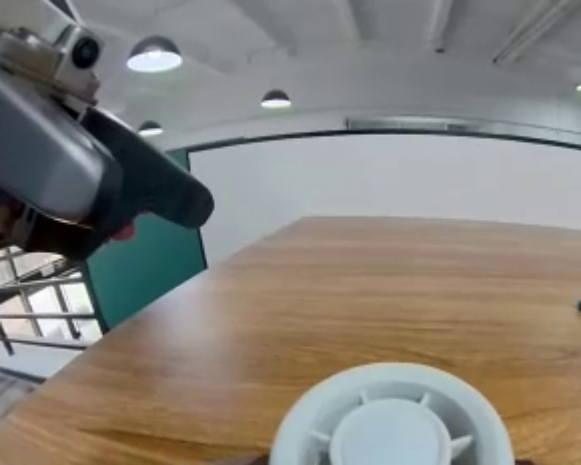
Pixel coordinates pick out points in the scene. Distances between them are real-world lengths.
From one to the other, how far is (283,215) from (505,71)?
6351 mm

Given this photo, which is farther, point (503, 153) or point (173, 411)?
point (503, 153)

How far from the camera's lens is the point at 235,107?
22.346 feet

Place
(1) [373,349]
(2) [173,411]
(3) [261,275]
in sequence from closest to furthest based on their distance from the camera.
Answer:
(2) [173,411], (1) [373,349], (3) [261,275]

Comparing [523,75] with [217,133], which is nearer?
[523,75]

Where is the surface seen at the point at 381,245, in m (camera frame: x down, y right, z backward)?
(0.018, 0.145, -0.483)

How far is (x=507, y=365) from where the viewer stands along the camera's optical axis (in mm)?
141

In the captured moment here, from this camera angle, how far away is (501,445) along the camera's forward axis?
4.9 centimetres

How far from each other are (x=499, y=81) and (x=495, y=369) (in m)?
6.74

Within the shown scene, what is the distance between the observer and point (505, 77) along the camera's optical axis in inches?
188.86

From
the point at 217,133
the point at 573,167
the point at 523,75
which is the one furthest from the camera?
the point at 217,133

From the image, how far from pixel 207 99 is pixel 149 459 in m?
7.69

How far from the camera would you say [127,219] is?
195 millimetres

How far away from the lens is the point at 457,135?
0.71 metres

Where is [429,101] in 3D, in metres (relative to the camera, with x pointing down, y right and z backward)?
(-2.654, 2.464, -5.445)

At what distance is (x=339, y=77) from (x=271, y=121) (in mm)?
1613

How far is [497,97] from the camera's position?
16.159 ft

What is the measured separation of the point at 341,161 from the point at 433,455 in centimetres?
81.2

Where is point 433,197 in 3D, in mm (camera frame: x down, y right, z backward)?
(-107, 367, -754)

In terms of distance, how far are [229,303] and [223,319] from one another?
0.122ft

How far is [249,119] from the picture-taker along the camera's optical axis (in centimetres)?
676.8

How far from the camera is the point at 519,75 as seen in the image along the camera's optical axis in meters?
4.68

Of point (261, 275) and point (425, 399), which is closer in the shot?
point (425, 399)
